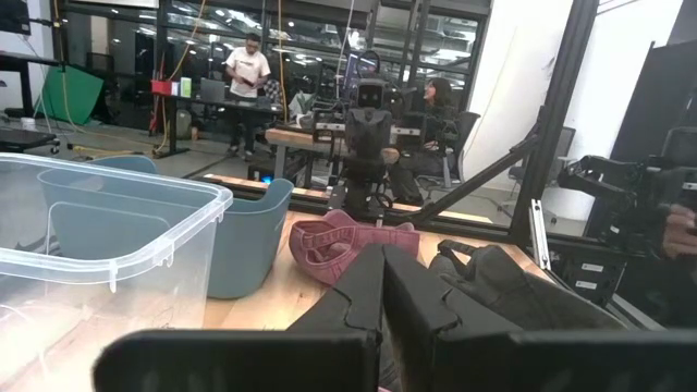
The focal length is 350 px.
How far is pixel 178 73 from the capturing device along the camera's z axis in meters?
4.21

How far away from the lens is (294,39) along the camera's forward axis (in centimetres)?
412.1

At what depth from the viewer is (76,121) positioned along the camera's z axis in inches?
157.77

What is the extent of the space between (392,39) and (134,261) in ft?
13.15

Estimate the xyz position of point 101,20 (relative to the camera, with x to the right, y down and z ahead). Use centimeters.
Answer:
(-292.4, -210.9, 410.0)

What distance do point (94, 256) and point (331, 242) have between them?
27.3 cm

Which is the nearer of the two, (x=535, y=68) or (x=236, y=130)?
(x=535, y=68)

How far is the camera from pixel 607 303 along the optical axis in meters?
0.79

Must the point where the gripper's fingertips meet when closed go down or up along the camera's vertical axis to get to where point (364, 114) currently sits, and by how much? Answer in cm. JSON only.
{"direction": "up", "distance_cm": 15.6}

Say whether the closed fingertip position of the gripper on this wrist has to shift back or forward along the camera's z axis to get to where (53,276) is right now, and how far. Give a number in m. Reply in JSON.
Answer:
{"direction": "forward", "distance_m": 0.071}

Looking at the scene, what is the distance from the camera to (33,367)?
0.688ft

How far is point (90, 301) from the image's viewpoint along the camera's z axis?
20.0cm

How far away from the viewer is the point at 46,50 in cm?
369.2

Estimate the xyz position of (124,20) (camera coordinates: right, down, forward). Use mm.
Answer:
(-2653, -2108, 4097)

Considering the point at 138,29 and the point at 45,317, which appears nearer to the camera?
the point at 45,317

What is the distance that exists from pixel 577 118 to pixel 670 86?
4.268ft

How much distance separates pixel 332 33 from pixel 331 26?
75 millimetres

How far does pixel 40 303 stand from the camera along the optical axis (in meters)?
0.20

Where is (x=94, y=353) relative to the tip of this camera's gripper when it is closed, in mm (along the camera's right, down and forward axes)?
(-169, 76, 106)

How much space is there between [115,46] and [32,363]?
16.761 ft

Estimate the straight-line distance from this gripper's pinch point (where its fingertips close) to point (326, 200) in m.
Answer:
0.72

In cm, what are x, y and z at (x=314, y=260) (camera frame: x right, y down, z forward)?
(-5.1, 8.5, 49.3)

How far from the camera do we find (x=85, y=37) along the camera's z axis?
413.4 cm

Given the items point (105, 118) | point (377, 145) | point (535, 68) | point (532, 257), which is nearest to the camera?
point (377, 145)

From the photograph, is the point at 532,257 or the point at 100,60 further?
the point at 100,60

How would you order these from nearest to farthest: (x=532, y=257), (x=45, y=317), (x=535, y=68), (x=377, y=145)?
(x=45, y=317) < (x=377, y=145) < (x=532, y=257) < (x=535, y=68)

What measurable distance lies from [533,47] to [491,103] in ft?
2.31
